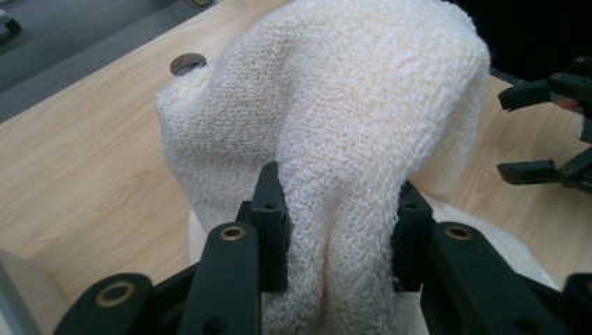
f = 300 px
### Work out how far the towel near (335, 140) is from the camera's viewpoint.
Roughly 0.081m.

### Give the 3D distance separating the towel near (335, 140) and the spot at (405, 205).
Roughly 0.025m.

### Depth reading at the spot at (426, 211)?
Roughly 0.075m.

### Distance of the spot at (507, 190) from the lens?
Roughly 0.309m.

### what is distance of the spot at (366, 43) to the camera
Roughly 0.087m.

### What's the depth of the spot at (278, 184) in this frame?
Roughly 0.089m.

### How far off is the spot at (63, 141) from whoever took this picture?
Roughly 0.342m.

### depth of the spot at (351, 87)
Roughly 0.084m.

